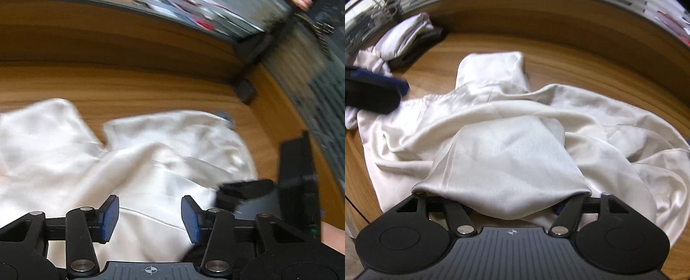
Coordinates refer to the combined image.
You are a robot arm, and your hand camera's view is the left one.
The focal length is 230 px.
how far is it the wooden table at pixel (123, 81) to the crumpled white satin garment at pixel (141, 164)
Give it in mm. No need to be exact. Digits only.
200
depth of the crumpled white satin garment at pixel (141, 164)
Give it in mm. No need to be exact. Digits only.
331
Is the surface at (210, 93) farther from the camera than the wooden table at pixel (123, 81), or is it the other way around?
surface at (210, 93)
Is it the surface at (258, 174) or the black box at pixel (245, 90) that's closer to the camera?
surface at (258, 174)
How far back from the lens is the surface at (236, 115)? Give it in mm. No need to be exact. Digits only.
619
